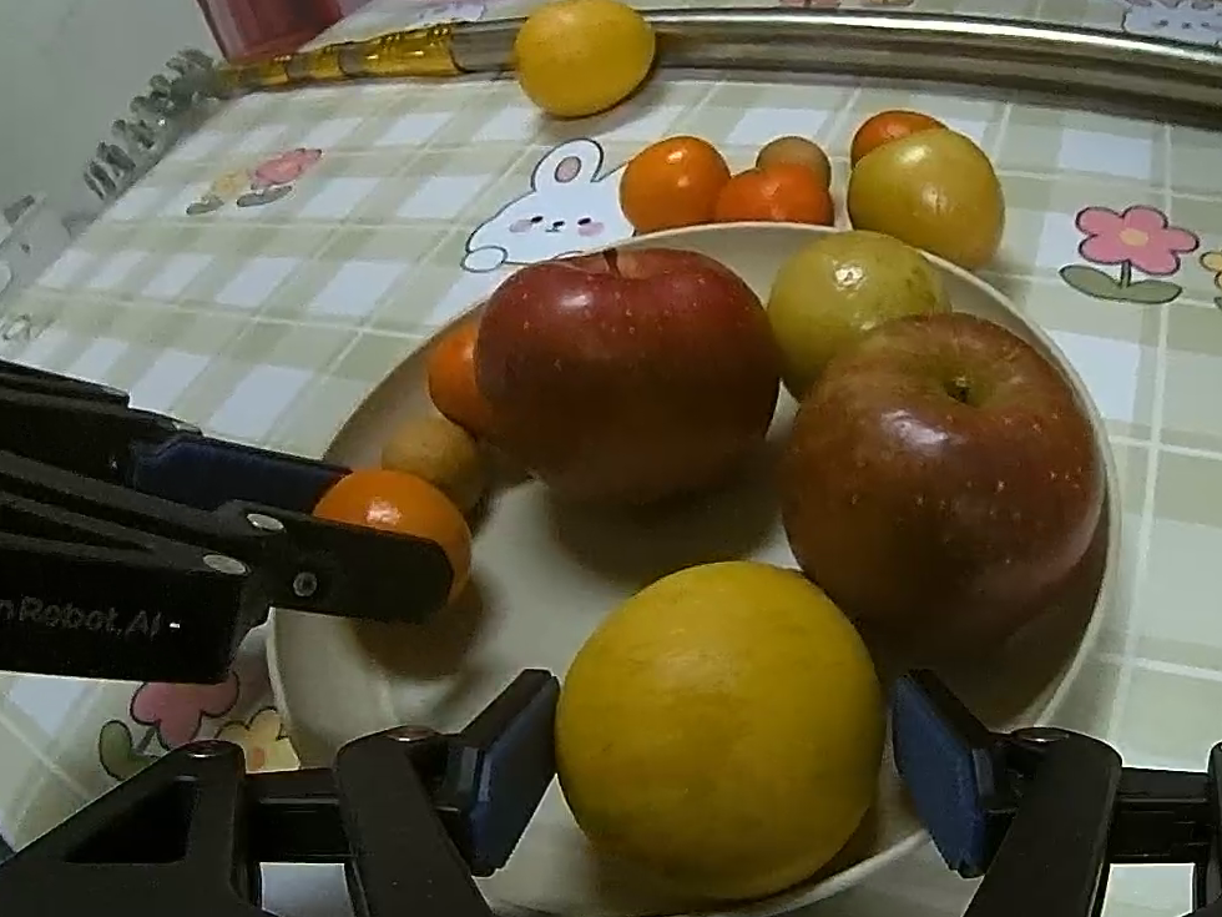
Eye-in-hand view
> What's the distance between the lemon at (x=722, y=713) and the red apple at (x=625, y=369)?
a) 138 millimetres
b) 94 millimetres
b
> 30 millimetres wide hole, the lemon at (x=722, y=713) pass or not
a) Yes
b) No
b
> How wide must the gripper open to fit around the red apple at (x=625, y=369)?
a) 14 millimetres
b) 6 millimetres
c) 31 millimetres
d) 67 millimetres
d
